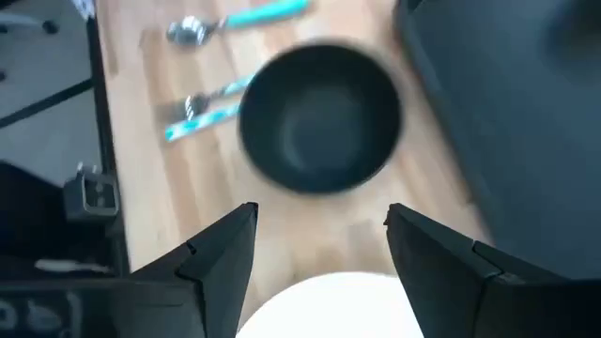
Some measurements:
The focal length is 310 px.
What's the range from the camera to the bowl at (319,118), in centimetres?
32.9 cm
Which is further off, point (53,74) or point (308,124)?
point (53,74)
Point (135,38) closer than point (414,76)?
nope
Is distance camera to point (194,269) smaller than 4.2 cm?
nope
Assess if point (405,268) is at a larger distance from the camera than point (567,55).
nope
